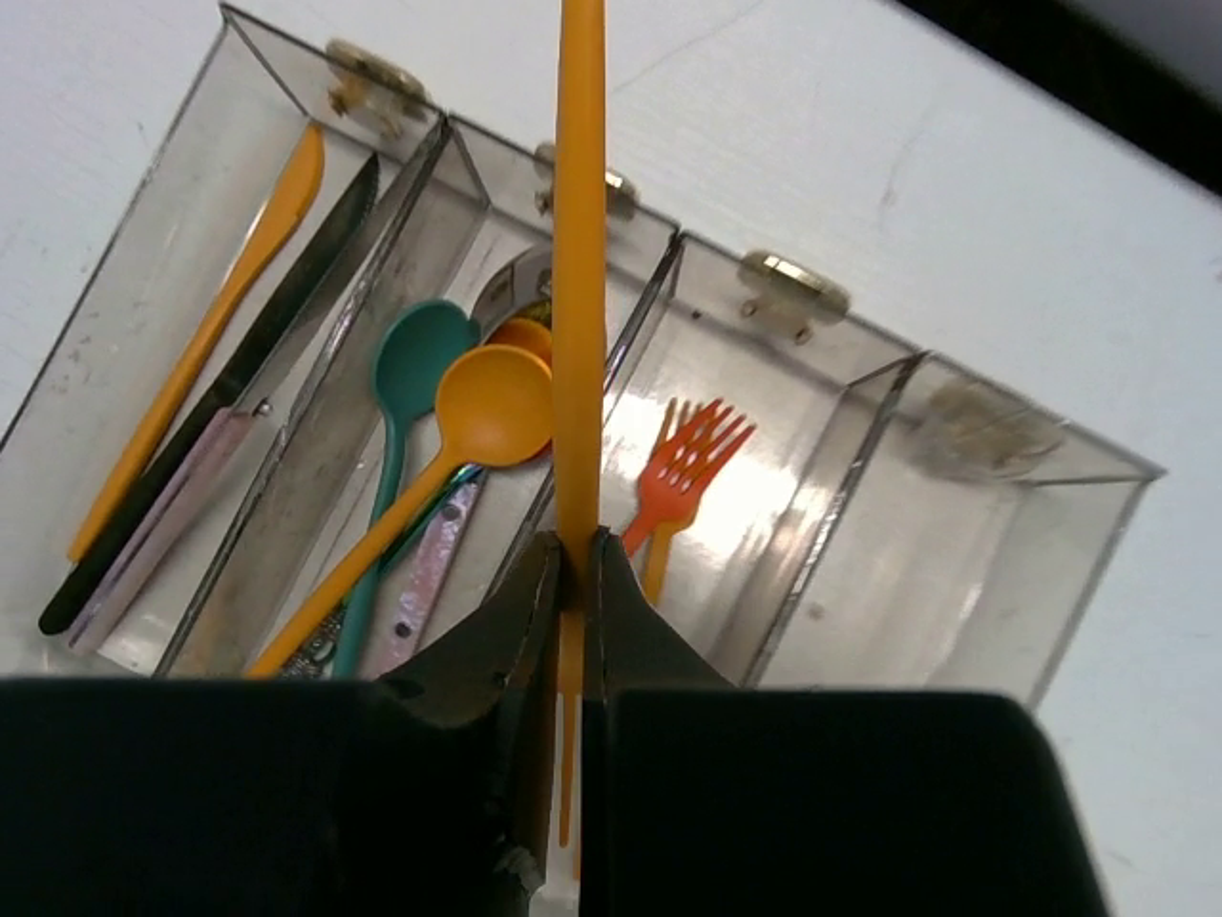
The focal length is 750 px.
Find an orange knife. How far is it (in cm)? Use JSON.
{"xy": [210, 325], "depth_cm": 28.2}
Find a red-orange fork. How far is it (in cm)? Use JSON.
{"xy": [667, 497], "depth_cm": 27.1}
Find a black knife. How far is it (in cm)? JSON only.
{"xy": [230, 383], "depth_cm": 27.9}
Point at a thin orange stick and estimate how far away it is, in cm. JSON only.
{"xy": [579, 268], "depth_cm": 11.4}
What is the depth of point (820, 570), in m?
0.281
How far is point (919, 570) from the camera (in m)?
0.281
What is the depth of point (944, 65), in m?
0.290
